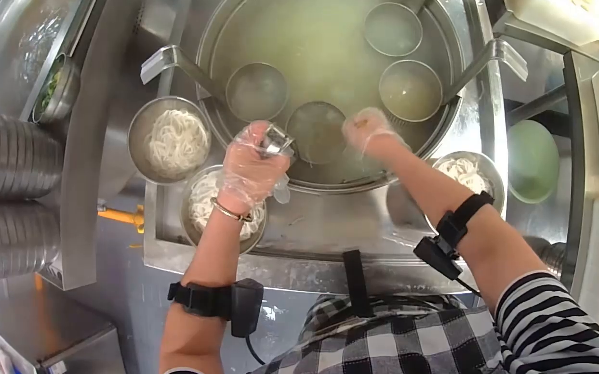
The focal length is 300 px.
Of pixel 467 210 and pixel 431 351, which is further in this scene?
pixel 467 210

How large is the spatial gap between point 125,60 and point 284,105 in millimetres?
489

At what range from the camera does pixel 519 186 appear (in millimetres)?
1073

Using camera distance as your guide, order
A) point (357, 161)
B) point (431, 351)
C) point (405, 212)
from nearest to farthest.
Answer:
point (431, 351) → point (357, 161) → point (405, 212)

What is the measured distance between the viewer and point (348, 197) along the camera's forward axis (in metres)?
0.521

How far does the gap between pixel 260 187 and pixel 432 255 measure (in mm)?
228

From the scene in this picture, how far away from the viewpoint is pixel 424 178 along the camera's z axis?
0.356 metres

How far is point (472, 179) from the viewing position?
45.2 centimetres

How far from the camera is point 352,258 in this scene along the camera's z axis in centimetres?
48.8

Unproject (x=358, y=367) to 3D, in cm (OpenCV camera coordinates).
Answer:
(4.8, 15.4, 21.4)

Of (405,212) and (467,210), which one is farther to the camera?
(405,212)

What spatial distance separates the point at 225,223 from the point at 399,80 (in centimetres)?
45.5

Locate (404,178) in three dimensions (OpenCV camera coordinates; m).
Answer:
(0.140, -0.010, 0.383)

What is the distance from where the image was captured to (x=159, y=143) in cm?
49.7

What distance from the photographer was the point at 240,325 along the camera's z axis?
0.318 m

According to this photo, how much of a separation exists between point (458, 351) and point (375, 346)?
2.94 inches

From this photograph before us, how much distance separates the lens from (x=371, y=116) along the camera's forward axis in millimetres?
435

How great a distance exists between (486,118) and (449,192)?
0.277 m

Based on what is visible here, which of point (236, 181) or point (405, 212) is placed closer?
point (236, 181)

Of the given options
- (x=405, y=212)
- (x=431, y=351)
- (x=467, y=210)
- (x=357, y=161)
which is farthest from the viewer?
(x=405, y=212)

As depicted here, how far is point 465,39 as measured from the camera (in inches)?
19.62

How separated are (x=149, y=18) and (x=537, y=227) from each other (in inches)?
68.89

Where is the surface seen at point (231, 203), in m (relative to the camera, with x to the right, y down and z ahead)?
(-0.076, 0.019, 0.324)
